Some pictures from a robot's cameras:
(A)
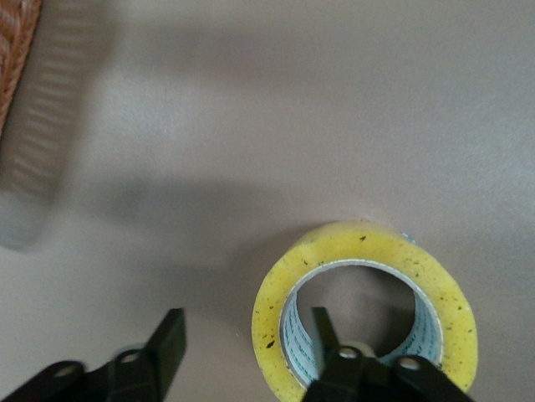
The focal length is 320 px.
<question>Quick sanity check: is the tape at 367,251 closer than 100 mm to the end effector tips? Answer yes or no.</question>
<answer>yes</answer>
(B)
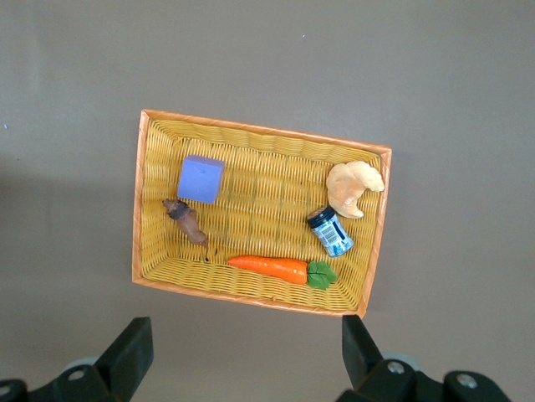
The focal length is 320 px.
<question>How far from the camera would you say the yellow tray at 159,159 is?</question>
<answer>About 537 mm from the camera.</answer>
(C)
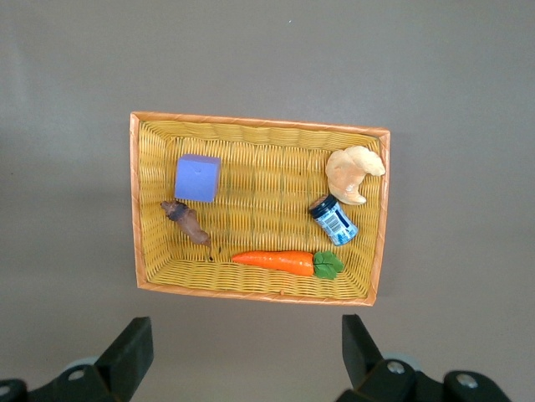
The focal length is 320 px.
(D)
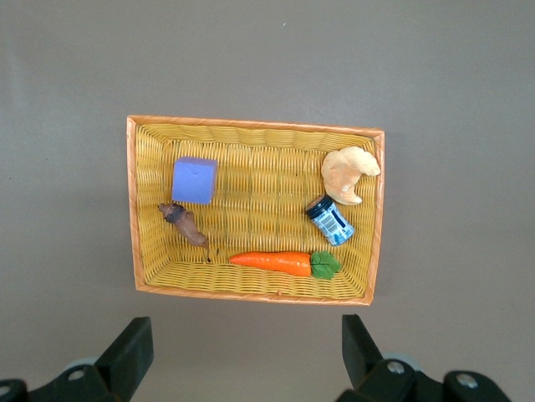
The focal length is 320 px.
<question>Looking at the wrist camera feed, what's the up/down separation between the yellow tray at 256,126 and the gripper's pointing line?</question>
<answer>Just 136 mm up.</answer>
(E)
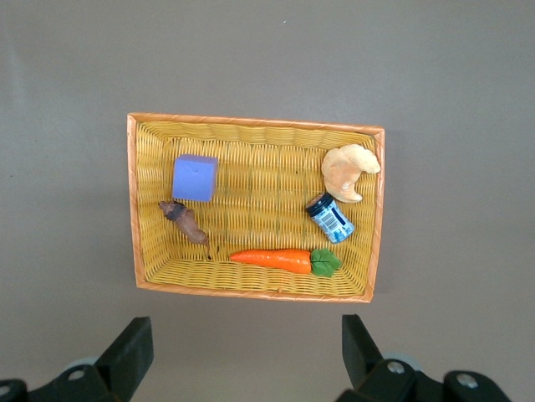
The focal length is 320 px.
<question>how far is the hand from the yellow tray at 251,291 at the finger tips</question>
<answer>Around 381 mm to the yellow tray at 251,291.</answer>
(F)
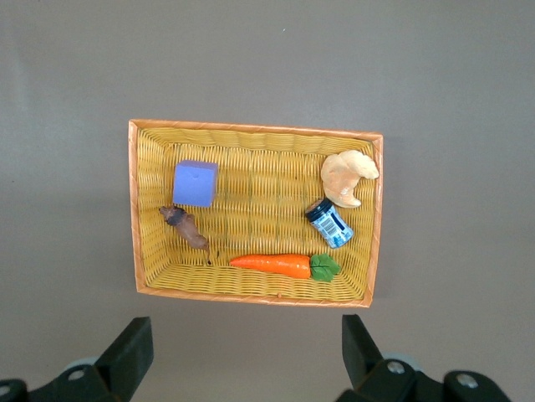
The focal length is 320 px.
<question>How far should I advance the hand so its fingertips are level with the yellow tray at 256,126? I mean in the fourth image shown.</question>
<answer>The yellow tray at 256,126: 340 mm.</answer>
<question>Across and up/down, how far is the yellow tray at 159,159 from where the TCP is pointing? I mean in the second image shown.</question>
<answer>Shift it 169 mm left and 87 mm up.</answer>
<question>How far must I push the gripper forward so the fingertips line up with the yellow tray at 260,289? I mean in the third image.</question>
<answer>Approx. 361 mm.</answer>
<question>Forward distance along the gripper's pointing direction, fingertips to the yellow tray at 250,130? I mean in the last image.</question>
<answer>Estimated 346 mm.</answer>
